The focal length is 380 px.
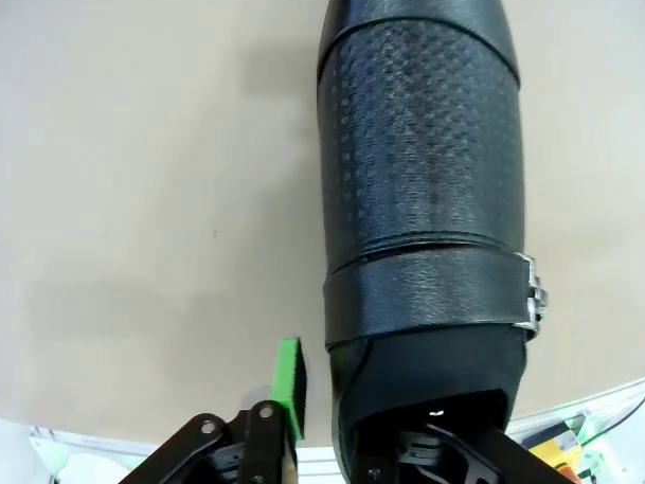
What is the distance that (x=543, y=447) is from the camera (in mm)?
415

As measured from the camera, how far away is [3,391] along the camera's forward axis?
0.208m

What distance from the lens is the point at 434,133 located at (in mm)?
111

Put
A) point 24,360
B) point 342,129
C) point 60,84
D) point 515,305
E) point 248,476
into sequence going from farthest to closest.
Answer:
point 24,360 > point 60,84 > point 342,129 > point 515,305 > point 248,476

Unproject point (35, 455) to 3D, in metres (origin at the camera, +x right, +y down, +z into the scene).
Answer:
(-0.433, 0.319, 0.395)

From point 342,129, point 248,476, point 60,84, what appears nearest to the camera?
point 248,476

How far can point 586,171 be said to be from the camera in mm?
175

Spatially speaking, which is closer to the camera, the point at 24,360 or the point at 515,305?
the point at 515,305

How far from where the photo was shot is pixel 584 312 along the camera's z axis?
0.683 ft

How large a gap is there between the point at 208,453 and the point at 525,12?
0.722 ft

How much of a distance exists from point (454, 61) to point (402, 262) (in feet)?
0.223

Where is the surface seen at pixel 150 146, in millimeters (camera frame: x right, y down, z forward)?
(-78, -44, 160)

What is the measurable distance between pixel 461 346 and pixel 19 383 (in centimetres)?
29.2

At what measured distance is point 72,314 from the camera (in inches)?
7.39

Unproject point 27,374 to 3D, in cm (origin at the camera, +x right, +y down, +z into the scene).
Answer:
(-20.9, 9.2, 20.3)

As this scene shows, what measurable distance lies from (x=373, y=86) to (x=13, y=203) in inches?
7.63

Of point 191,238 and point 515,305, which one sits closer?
point 515,305

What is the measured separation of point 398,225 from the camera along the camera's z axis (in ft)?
0.359

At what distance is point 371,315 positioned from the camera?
4.07 inches

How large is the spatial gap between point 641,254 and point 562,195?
94 millimetres

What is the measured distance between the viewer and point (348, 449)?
95mm

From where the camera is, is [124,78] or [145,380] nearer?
[124,78]

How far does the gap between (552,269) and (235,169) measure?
0.180 m
